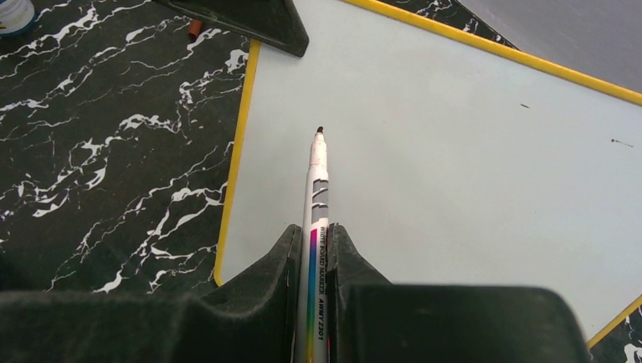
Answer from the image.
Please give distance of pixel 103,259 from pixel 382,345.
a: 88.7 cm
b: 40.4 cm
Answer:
b: 40.4 cm
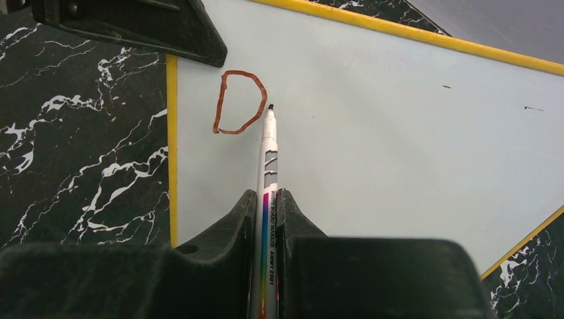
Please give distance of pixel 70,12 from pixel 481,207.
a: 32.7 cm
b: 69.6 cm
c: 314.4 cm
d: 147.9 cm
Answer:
a: 32.7 cm
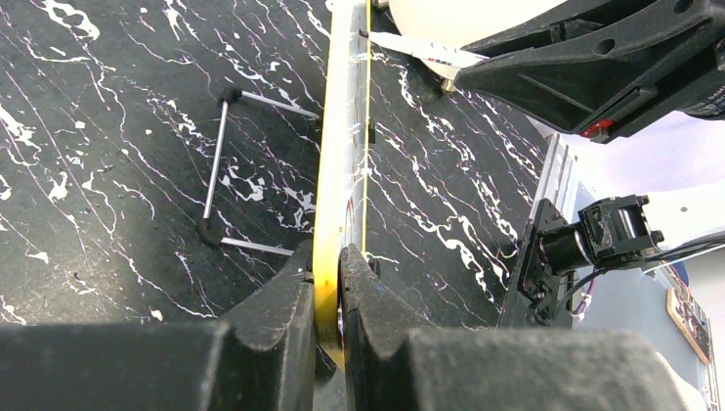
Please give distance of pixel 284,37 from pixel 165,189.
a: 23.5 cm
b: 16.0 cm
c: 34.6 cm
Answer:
a: 23.5 cm
